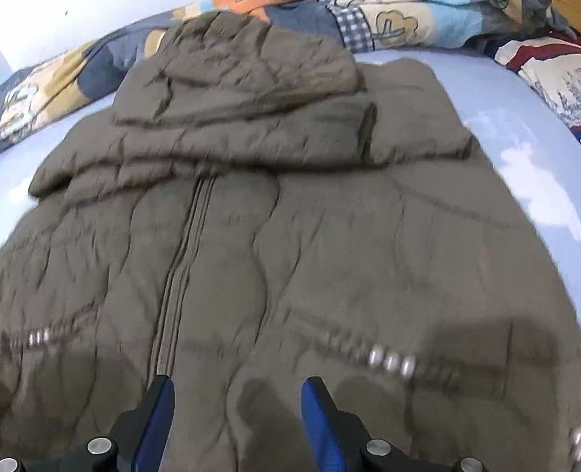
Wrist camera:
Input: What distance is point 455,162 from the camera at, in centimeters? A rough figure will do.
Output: 25 centimeters
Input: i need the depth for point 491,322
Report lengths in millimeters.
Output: 156 millimeters
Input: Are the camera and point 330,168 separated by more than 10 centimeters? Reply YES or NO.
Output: YES
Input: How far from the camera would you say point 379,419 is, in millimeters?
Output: 136 millimeters
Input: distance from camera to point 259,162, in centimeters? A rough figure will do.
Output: 25 centimeters
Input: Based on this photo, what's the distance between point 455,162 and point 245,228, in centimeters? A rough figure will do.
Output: 19 centimeters
